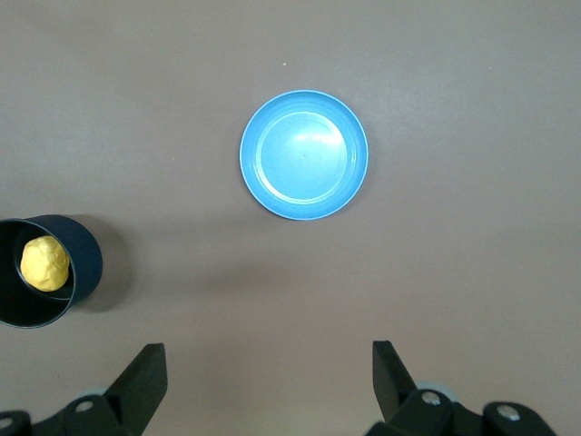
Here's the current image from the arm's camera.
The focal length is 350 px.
Question: From the gripper's perspective, how far above or below its aim is the light-blue plate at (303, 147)?
(A) up: 5 inches
(B) down: 5 inches
Answer: (A) up: 5 inches

Question: Does the TCP fall short of the light-blue plate after 20 inches along its heading?
(A) No
(B) Yes
Answer: (A) No

Question: Am I to the right of the light-blue plate, meaning I should slide left?
(A) No
(B) Yes
Answer: (A) No

